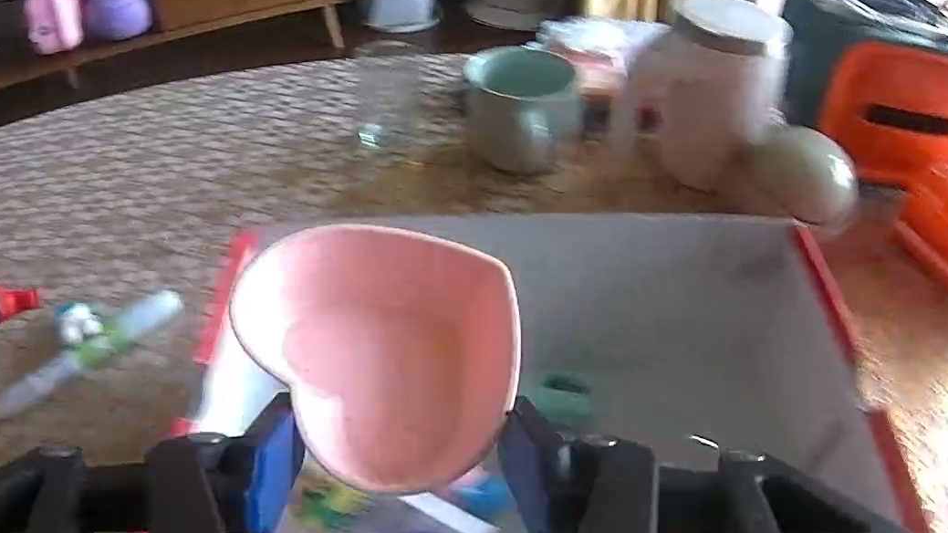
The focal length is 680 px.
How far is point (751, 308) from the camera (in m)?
0.330
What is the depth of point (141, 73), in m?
1.766
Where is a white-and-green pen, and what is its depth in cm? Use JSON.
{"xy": [97, 348], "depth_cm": 38.6}
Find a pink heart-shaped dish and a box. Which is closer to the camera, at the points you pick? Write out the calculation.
Pink heart-shaped dish: pixel (383, 350), depth ≈ 15.6 cm
Box: pixel (693, 286), depth ≈ 33.4 cm
Depths: 15.6 < 33.4
Closer: pink heart-shaped dish
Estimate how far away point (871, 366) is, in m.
0.350
